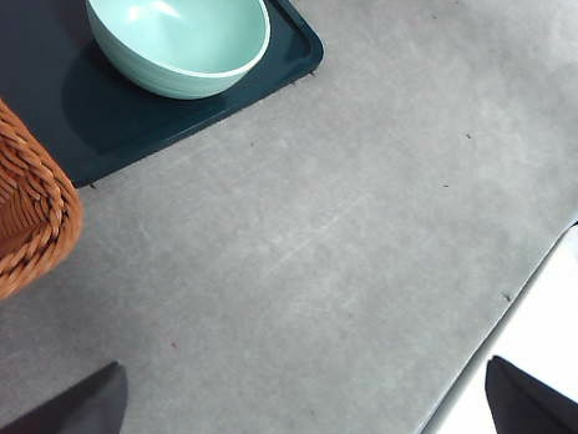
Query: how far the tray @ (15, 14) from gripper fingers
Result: About 14.2 inches
